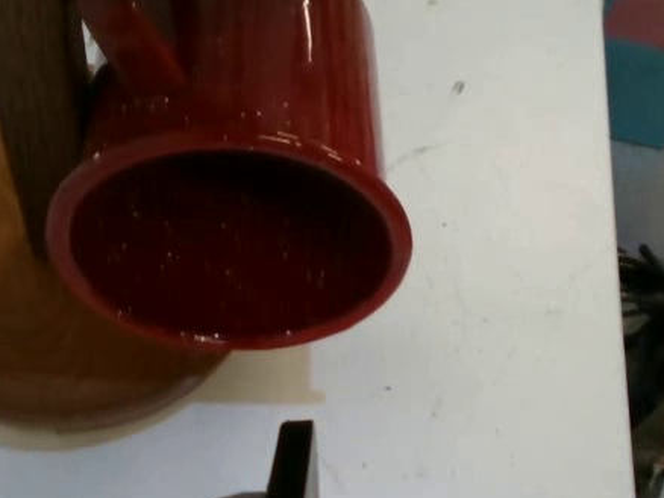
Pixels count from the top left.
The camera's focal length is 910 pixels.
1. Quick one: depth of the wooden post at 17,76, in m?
Roughly 0.244 meters
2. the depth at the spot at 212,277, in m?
Roughly 0.302 meters
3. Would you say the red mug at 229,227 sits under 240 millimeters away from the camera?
No
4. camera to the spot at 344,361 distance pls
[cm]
Roughly 34.0 centimeters
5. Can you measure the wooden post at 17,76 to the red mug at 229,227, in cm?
Roughly 9.3 centimeters
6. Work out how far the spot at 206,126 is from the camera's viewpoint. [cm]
Roughly 22.3 centimeters
